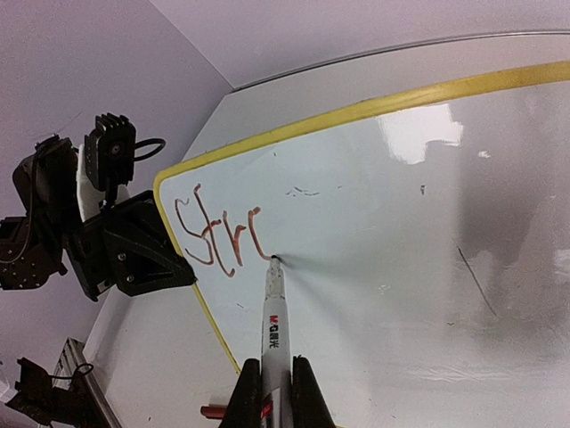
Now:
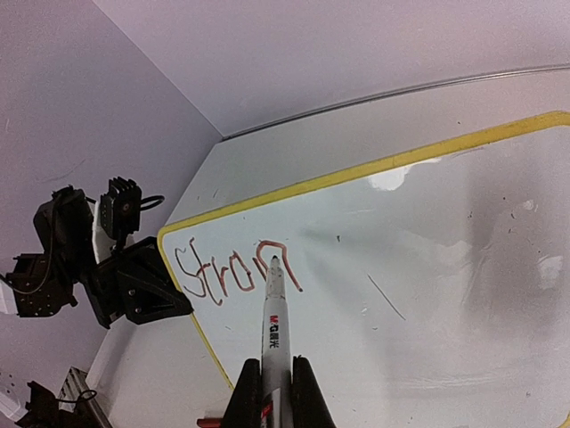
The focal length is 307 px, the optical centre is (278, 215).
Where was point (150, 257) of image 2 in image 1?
[146, 212]
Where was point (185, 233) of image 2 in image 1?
[189, 178]
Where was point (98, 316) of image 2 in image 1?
[83, 287]
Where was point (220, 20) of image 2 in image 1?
out of view
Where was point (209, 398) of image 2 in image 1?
[215, 382]
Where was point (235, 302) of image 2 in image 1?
[252, 274]
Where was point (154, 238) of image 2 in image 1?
[152, 190]
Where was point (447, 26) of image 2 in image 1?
out of view
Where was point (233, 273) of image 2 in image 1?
[253, 234]
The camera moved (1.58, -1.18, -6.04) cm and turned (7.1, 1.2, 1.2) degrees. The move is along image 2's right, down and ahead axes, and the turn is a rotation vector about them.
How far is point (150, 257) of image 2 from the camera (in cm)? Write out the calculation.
Match in image 1: (146, 212)
Lens distortion: too large to triangulate
Depth by eye: about 28.7 cm
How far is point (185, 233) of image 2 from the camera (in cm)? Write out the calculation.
Match in image 1: (189, 178)
Lens distortion: small
Corrected for the turn = (189, 178) rotated by (-7.1, -1.2, -1.2) degrees = (182, 218)
Parallax in y = 218 - 233 = -15 px
Pixels from centre = 218 - 215 = 3 px
Depth = (focal length * move down - pixels from centre * move ahead) / parallax = (307 * (-1.18) - 3 * (-6.04)) / (-15) = (-362.26 - (-18.12)) / (-15) = -344.14 / (-15) = 22.9 cm
